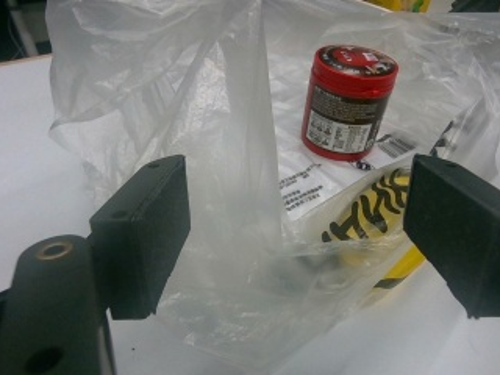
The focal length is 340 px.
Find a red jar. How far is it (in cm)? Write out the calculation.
Pixel: (349, 100)
Edges: (332, 158), (360, 47)
Size in pixels = √((360 - 332)² + (158 - 47)²) = 114 px
Real size ≈ 8.8 cm
Depth = focal length × real size / size in pixels = 340 × 8.8 / 114 = 26.2 cm
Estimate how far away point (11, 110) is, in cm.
30.3
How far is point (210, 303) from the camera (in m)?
0.17
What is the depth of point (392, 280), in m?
0.19
